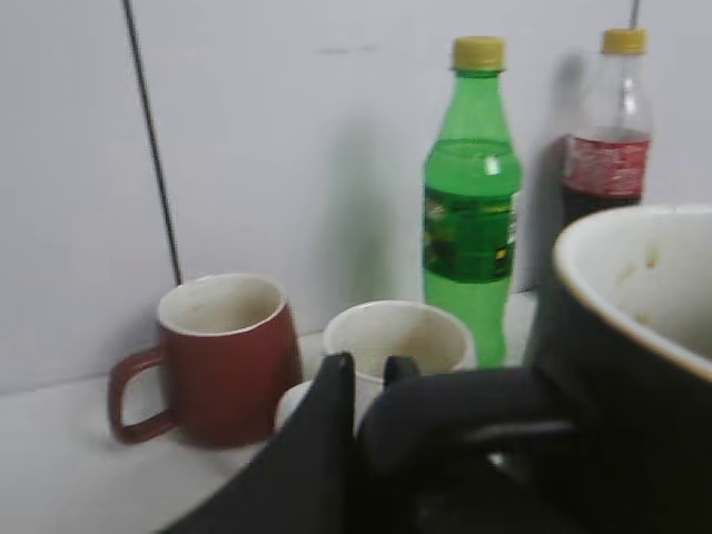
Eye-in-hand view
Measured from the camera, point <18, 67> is 32.2 cm away.
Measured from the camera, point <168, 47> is 34.8 cm away.
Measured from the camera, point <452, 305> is 35.2 cm away.
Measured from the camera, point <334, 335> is 31.0 cm away.
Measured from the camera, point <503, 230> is 33.4 cm away.
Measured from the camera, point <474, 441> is 6.4 cm away.
